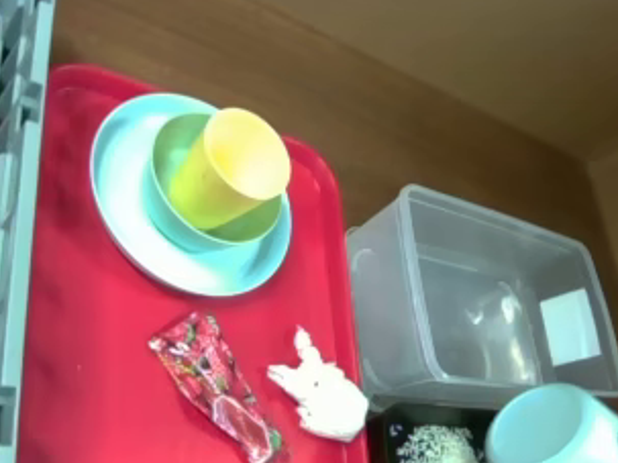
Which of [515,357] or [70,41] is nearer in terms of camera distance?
[70,41]

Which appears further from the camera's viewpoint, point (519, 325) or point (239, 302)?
point (519, 325)

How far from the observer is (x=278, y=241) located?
585 millimetres

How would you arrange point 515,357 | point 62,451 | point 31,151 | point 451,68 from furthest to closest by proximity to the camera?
point 451,68
point 515,357
point 62,451
point 31,151

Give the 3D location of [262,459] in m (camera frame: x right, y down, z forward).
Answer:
(-0.035, 0.172, 0.492)

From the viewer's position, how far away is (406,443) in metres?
0.60

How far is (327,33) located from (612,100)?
17.78 inches

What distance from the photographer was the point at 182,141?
0.52 m

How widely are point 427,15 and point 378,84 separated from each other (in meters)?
0.10

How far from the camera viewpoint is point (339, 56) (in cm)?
79.0

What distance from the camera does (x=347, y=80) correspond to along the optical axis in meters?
0.78

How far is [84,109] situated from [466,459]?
47.7 cm

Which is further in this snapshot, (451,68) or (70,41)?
(451,68)

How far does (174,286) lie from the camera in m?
0.51

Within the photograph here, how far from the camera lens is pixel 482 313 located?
0.75 metres

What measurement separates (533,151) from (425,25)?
1.028 ft

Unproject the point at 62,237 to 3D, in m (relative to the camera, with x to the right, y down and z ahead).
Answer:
(-0.178, 0.005, 0.484)

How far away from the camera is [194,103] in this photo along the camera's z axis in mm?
582

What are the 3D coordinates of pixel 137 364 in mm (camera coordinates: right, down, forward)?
(-123, 96, 477)

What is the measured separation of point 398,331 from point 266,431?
0.14 m

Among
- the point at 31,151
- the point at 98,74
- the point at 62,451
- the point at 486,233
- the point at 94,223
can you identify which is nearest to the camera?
the point at 31,151

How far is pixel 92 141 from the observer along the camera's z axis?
0.53 m

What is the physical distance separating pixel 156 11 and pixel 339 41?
0.24 meters
